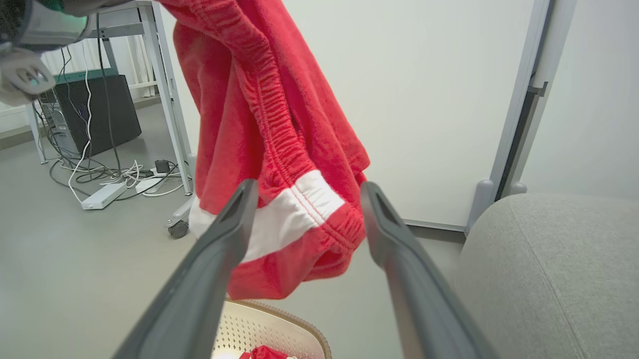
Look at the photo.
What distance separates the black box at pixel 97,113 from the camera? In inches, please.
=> 62.2 inches
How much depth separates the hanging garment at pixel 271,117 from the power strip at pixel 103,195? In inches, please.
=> 39.3 inches
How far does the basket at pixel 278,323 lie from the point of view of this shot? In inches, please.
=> 18.5 inches
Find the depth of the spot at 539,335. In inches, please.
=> 10.4 inches
